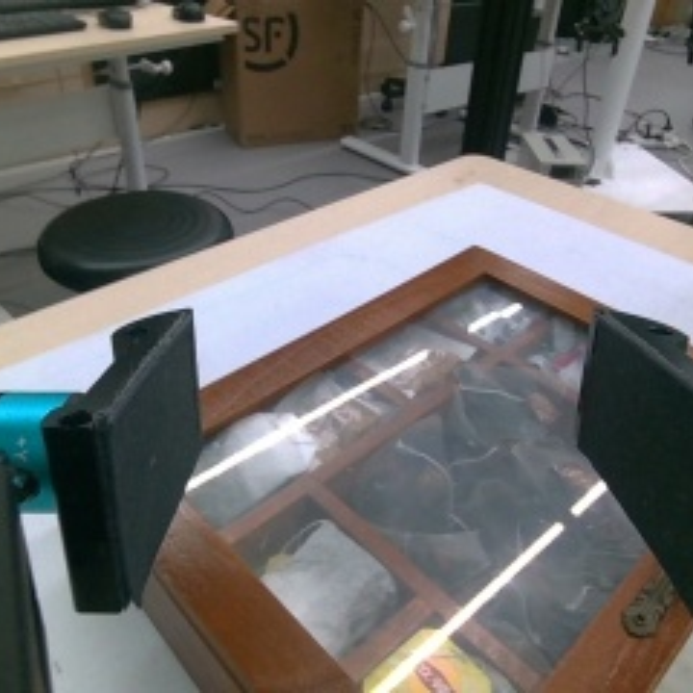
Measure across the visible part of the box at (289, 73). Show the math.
Real span ≈ 53.6 cm
Endpoints: (223, 73), (356, 73)
Span in the image = 356 - 223 = 133 px
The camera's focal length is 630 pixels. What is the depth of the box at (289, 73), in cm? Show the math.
Depth = focal length · real span / span in the image = 630 · 53.6 / 133 = 253.9 cm
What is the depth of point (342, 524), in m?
0.23
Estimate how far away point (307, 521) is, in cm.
23.1
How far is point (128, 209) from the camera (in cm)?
108.1
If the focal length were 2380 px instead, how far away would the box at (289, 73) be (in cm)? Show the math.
Depth = focal length · real span / span in the image = 2380 · 53.6 / 133 = 959.2 cm
